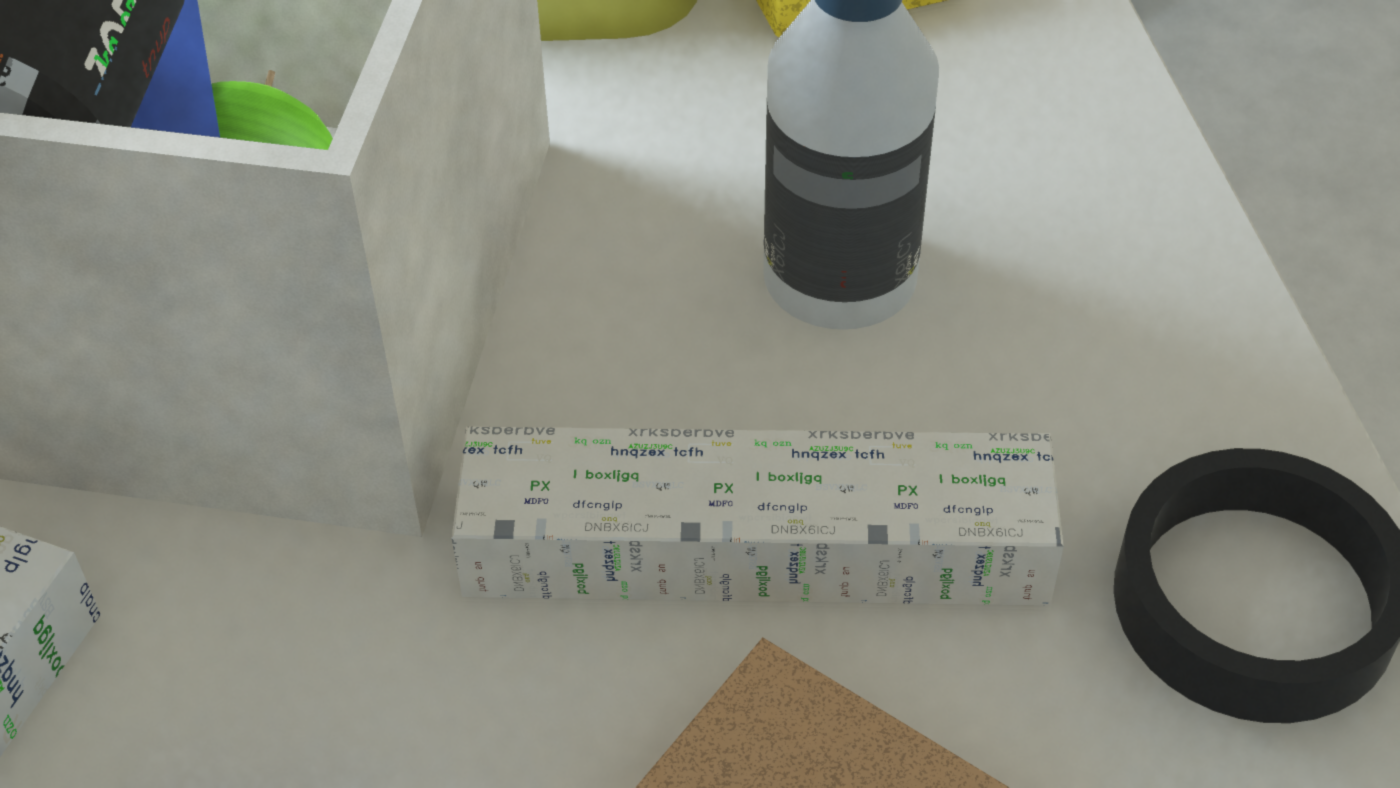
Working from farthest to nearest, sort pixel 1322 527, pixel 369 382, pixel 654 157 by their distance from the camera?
pixel 654 157, pixel 1322 527, pixel 369 382

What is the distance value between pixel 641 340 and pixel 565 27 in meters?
0.17

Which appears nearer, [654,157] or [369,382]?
[369,382]

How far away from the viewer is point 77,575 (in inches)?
25.11

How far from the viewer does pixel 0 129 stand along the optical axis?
1.845 feet

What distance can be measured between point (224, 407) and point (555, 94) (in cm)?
24.2

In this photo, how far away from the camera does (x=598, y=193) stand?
0.79 metres

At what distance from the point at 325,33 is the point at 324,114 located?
43mm

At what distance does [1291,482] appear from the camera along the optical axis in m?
0.67

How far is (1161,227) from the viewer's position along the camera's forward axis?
0.77m

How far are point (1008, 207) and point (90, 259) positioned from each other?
356mm

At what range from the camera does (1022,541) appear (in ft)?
2.07

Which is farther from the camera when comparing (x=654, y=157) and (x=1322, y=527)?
(x=654, y=157)

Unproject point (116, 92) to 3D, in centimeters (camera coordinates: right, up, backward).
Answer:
(-17.5, 9.0, -59.5)

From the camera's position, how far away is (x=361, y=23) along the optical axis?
2.501 ft

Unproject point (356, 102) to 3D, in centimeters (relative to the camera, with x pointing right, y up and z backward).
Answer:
(-9.8, 8.3, -56.8)

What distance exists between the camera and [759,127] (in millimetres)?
810

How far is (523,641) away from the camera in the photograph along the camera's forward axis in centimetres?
65.1

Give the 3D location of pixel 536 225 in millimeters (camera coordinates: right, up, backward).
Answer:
(-64, 66, -775)

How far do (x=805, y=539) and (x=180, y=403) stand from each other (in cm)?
20.7

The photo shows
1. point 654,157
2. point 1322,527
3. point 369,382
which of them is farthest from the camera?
point 654,157

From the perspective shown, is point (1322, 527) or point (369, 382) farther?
point (1322, 527)

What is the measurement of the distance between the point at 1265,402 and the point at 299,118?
355 millimetres
